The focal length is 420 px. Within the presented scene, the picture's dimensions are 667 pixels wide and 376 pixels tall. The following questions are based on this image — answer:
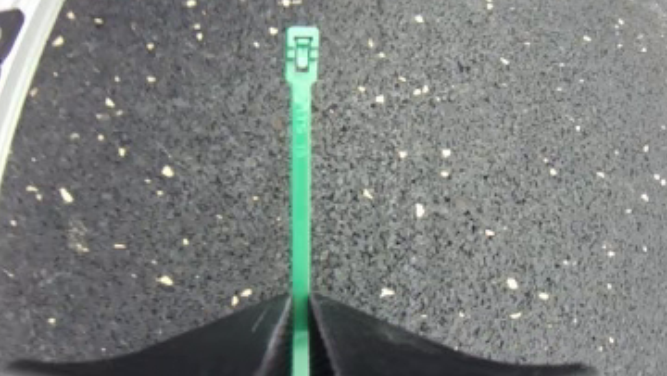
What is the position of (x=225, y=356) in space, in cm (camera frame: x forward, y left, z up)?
(5.5, 1.5, -2.4)

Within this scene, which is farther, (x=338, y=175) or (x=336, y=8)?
(x=336, y=8)

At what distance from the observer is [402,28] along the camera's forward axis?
0.223 m

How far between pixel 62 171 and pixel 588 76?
12.34 inches

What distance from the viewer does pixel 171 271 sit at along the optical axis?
7.25 inches

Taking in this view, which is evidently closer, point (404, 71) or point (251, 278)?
point (251, 278)

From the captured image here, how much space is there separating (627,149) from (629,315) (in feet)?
0.323

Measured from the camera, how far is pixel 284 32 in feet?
0.719

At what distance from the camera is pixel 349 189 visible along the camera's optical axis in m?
0.198

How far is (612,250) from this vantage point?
0.195m

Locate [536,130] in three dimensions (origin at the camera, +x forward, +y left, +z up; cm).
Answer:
(21.0, -11.1, 3.1)

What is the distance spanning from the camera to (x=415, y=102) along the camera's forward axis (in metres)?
0.211

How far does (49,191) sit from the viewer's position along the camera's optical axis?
0.627ft

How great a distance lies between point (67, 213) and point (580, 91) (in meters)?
0.299

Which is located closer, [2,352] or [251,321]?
[251,321]

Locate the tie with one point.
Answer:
(299,158)

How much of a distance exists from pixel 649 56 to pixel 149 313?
35.7 cm

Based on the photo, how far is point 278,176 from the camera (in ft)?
0.650
